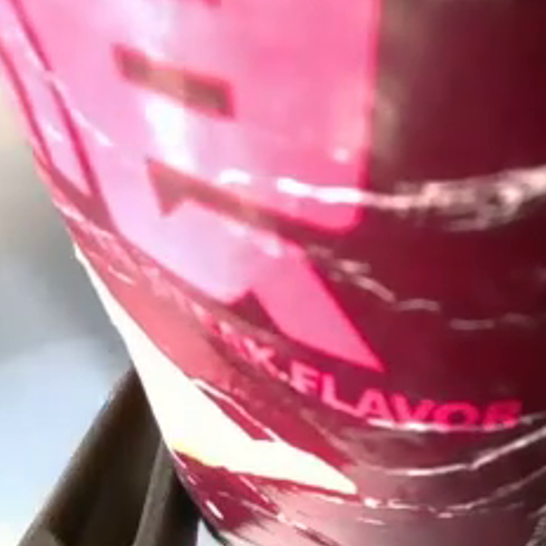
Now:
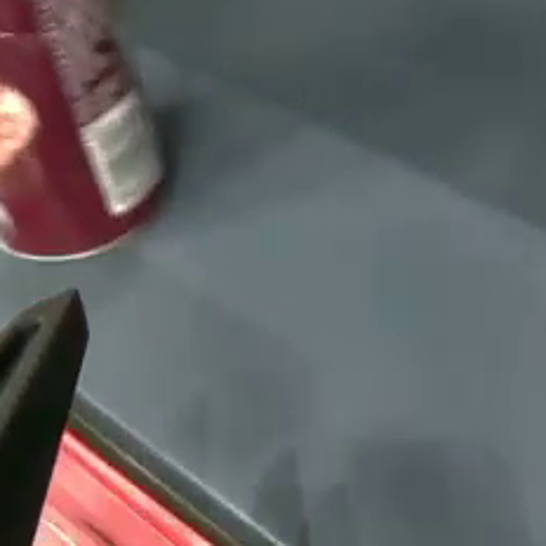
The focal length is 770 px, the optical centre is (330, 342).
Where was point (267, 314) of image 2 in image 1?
out of view
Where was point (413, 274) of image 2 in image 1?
out of view
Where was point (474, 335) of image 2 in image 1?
out of view
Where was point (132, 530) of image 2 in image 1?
out of view
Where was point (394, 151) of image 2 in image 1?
out of view
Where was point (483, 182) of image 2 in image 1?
out of view
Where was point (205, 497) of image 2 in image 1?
out of view
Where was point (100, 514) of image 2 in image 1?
out of view
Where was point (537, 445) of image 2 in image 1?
out of view
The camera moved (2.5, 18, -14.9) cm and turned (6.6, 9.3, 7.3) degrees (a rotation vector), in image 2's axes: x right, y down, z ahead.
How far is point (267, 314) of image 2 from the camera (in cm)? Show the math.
In image 1: out of view, so can't triangulate
Depth by eye ≈ 24.8 cm
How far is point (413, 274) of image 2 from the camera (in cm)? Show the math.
In image 1: out of view, so can't triangulate
Depth by eye ≈ 25.3 cm
